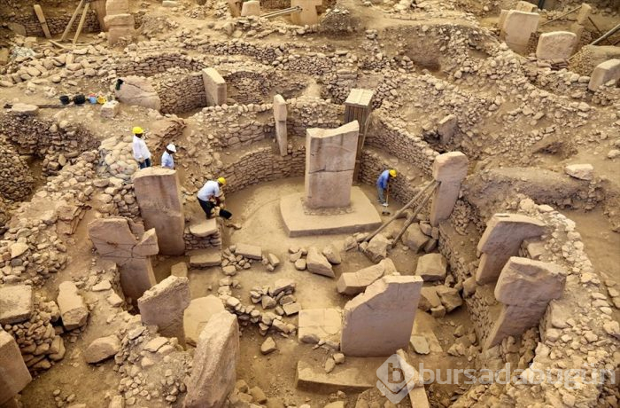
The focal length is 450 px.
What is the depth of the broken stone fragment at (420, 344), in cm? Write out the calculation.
Opposite edges: (410, 344), (429, 345)
Real size: about 29.6 cm
Size in the image = sqrt((429 - 410)^2 + (345 - 344)^2) = 19 px
Distance = focal length * real size / size in the image = 450 * 29.6 / 19 = 701.1 cm
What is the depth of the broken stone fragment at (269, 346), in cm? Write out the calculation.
Opposite edges: (268, 336), (268, 354)
Real size: about 27.4 cm
Size in the image = 354 - 336 = 18 px
Distance = focal length * real size / size in the image = 450 * 27.4 / 18 = 685.0 cm
